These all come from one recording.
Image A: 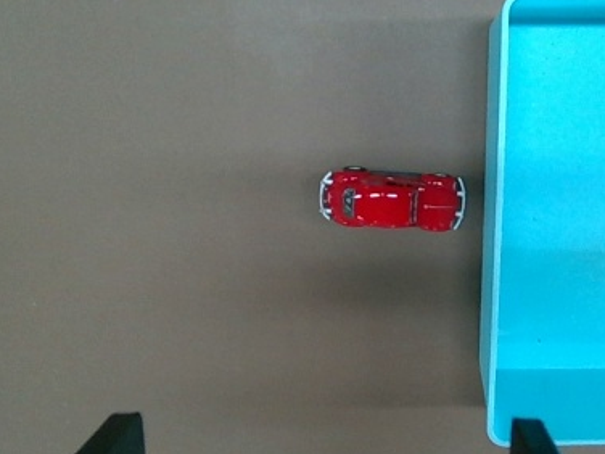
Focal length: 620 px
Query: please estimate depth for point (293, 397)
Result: Roughly 56.3 cm.
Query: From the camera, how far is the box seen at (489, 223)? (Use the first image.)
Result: Roughly 45.8 cm.
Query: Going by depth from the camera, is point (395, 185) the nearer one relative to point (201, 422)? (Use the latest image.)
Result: Yep.
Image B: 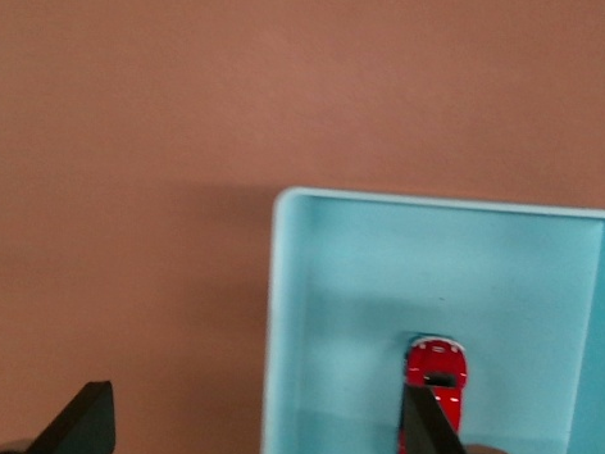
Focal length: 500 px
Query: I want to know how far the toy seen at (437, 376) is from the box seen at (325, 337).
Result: Roughly 9.1 cm.
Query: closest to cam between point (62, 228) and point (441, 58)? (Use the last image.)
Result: Point (441, 58).
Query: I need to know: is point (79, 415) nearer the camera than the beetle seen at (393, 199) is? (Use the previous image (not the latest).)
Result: Nope.
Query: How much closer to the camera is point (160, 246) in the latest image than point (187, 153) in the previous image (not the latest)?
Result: 11.3 cm.
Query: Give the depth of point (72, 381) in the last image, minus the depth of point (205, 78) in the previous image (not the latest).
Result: -6.6 cm.
